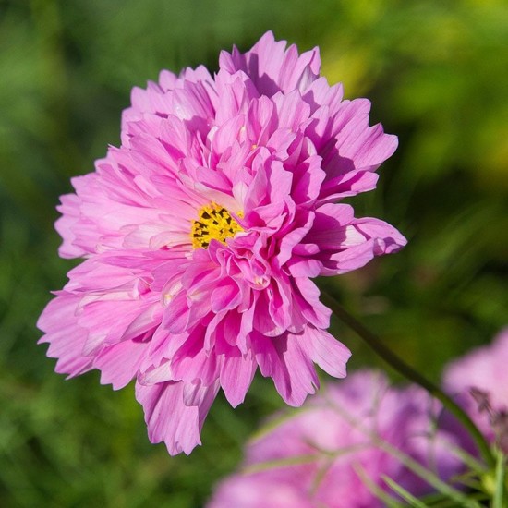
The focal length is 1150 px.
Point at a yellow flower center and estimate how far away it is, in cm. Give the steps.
Location: (213, 225)
Opposite edges: (190, 236), (241, 212)
Size in pixels = √((241 - 190)² + (236 - 212)²) = 56 px
Real size ≈ 1.0 cm
Distance = focal length × real size / size in pixels = 1150 × 1.0 / 56 = 20.5 cm
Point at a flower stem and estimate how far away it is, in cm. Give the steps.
Location: (410, 374)
Opposite edges: (321, 293), (493, 457)
Size in pixels = √((493 - 321)² + (457 - 293)²) = 238 px
Real size ≈ 4.1 cm
Distance = focal length × real size / size in pixels = 1150 × 4.1 / 238 = 19.8 cm
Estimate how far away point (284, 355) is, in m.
0.199
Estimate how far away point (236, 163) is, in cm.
20.0
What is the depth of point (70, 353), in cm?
21.6
